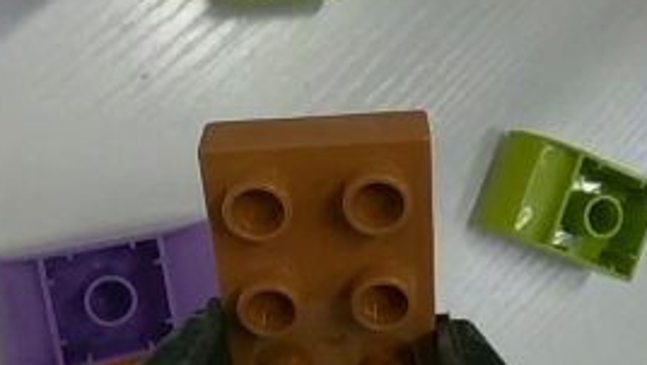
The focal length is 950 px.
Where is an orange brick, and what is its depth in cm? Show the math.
Position in the image: (317, 271)
Endpoints: (227, 314), (432, 302)
Apparent size = √((432 − 227)² + (314 − 302)²) = 205 px
Real size ≈ 3.0 cm
Depth = focal length × real size / apparent size = 950 × 3.0 / 205 = 13.9 cm
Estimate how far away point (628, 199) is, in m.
0.299
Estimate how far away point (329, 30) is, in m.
0.278
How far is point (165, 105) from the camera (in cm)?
26.6
